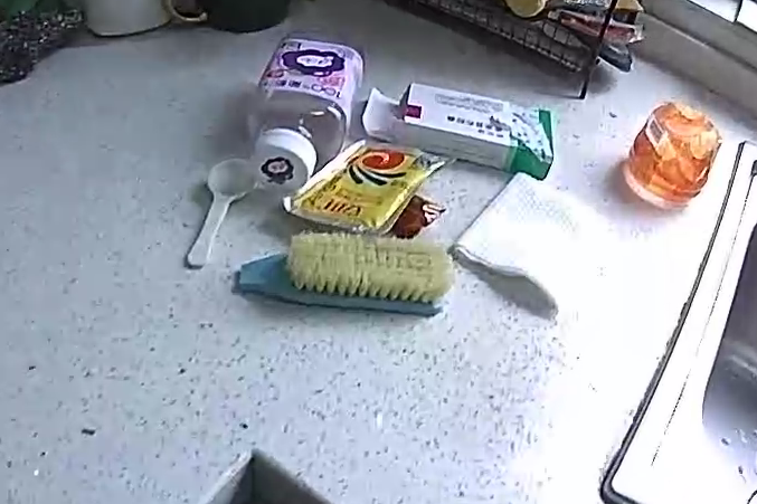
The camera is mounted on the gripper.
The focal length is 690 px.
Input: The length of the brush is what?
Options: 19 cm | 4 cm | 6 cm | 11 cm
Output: 11 cm
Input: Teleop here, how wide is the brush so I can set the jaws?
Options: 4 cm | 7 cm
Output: 4 cm
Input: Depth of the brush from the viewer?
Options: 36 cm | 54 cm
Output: 36 cm
